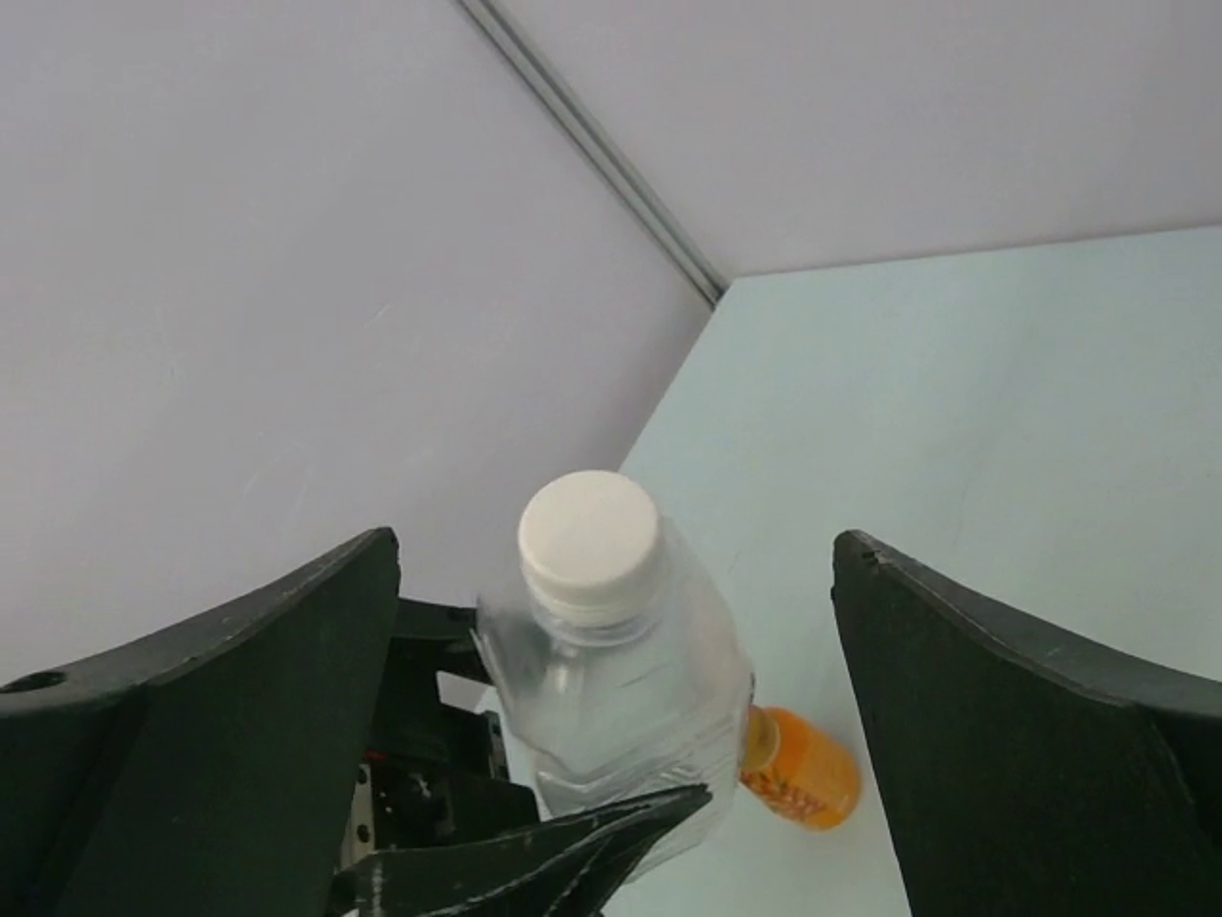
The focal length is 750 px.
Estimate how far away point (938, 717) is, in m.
0.099
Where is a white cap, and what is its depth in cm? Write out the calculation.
Pixel: (592, 526)
Opposite edges: (586, 473), (594, 625)
Apparent size = √((594 - 586)² + (625 - 473)²) = 152 px
Actual size ≈ 4.2 cm
Depth = focal length × actual size / apparent size = 750 × 4.2 / 152 = 20.7 cm
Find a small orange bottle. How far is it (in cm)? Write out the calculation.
Pixel: (804, 774)
Opposite edges: (770, 807), (819, 731)
Apparent size = √((819 - 770)² + (807 - 731)²) = 90 px
Actual size ≈ 5.8 cm
Depth = focal length × actual size / apparent size = 750 × 5.8 / 90 = 48.3 cm
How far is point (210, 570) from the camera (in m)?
0.725
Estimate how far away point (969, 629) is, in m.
0.094
